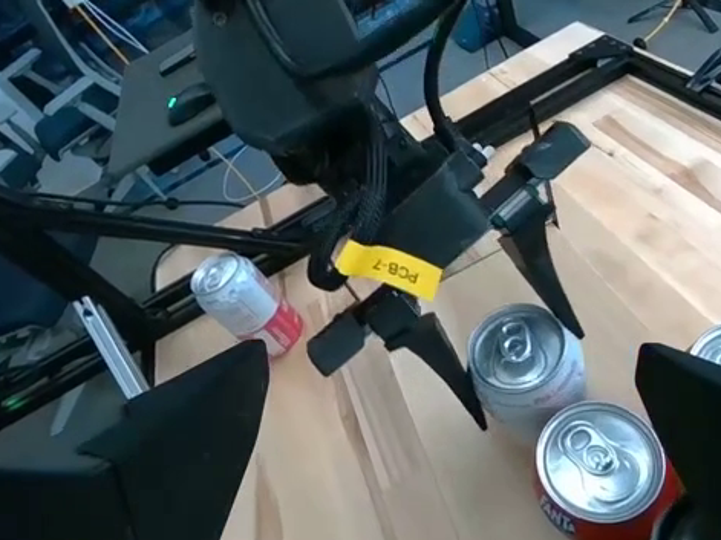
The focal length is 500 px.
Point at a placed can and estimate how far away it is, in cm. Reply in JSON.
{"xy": [233, 289], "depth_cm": 48.0}
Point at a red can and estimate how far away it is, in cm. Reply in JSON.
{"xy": [608, 484], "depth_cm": 21.2}
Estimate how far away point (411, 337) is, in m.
0.262
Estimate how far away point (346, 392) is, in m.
0.498
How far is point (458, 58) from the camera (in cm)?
271.3
